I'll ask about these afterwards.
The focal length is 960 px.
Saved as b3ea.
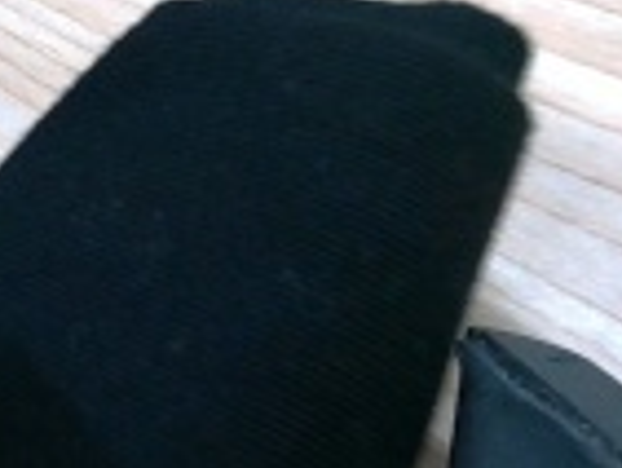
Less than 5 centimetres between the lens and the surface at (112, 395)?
no
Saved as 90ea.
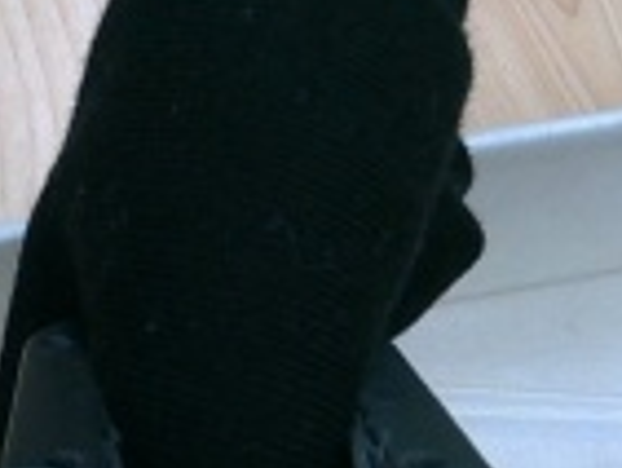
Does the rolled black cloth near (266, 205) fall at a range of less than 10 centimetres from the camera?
yes
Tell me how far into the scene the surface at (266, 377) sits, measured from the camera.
About 8 centimetres from the camera.
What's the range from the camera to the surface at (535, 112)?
It's about 32 centimetres away.
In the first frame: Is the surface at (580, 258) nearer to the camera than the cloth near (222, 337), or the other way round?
Closer: the cloth near (222, 337)
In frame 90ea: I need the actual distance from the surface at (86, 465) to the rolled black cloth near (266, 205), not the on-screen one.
Estimated: 3 centimetres.
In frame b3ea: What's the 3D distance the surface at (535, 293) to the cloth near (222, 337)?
I get 5 centimetres.
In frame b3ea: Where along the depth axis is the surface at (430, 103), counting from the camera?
Around 9 centimetres.
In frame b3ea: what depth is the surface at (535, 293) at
I'd say 14 centimetres.
